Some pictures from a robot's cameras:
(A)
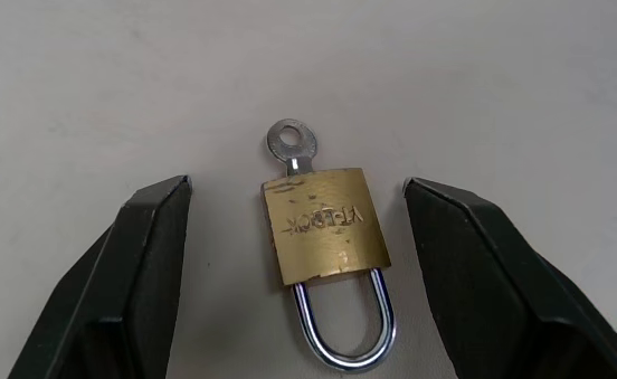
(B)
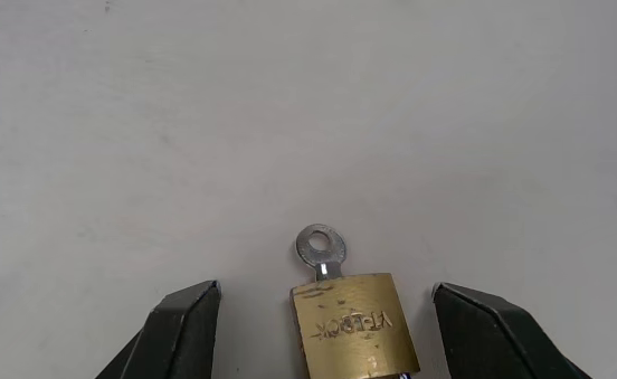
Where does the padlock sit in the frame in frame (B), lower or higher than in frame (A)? Lower.
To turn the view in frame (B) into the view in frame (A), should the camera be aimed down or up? Down.
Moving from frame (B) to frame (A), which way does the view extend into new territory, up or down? Down.
